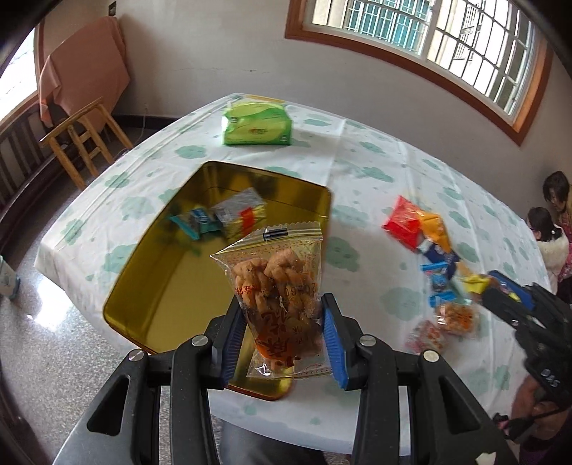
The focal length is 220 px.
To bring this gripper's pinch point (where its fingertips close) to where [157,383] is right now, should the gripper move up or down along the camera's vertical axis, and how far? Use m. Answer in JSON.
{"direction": "down", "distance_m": 0.018}

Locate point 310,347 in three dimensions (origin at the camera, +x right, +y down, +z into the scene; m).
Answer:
(0.014, 0.057, 0.112)

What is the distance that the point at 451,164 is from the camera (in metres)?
1.00

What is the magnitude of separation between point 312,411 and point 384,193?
0.35m

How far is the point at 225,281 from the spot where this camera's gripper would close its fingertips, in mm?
119

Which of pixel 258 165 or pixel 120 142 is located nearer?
pixel 258 165

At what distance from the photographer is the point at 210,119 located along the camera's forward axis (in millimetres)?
465

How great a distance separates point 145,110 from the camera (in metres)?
1.49

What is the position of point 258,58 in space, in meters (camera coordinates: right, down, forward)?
(-0.159, -1.114, 0.971)

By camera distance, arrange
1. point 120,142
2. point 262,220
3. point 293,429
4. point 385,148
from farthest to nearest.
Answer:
point 120,142, point 385,148, point 262,220, point 293,429

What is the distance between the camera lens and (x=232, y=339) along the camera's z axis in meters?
0.08

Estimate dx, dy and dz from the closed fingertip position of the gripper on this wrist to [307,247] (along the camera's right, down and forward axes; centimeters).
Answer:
(1.1, -3.3, -2.4)

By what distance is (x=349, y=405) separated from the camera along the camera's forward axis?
16.6cm

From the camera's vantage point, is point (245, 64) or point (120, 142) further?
point (120, 142)

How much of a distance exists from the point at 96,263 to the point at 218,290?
0.18 meters

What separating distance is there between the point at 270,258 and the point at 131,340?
14.2 centimetres

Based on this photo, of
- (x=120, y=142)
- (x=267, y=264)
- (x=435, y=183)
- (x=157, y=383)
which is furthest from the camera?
(x=120, y=142)

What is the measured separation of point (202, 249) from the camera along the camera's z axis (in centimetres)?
25.0

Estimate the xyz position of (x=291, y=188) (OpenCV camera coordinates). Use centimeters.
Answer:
(0.9, -7.1, 28.1)

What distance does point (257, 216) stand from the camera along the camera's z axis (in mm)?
271

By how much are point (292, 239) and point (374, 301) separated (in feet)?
0.58

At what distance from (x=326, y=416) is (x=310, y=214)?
248 millimetres

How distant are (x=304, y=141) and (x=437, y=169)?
0.39 meters

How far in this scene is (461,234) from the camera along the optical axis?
33.4cm

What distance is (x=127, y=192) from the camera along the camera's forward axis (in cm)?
29.2

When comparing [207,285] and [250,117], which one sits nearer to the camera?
[207,285]

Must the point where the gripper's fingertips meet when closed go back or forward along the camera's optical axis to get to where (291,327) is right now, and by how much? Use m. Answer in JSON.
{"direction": "back", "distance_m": 0.025}
